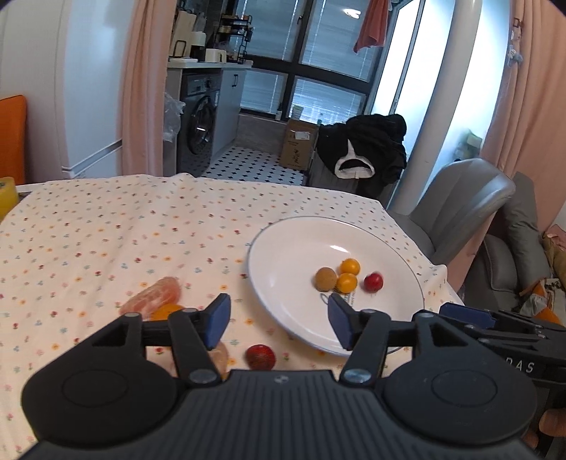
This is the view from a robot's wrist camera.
**distance from camera to point (x=424, y=150) (inches)?**
42.7 in

**distance from camera to point (x=483, y=258) (inches)?**
40.6 in

**distance from camera to point (x=319, y=39) (inches)?**
80.4 in

**distance from camera to point (x=232, y=194) (inches)?**
17.0 in

**distance from camera to point (x=222, y=77) (inches)?**
69.1 in

**distance from camera to point (x=306, y=294) (inches)?**
11.1 in

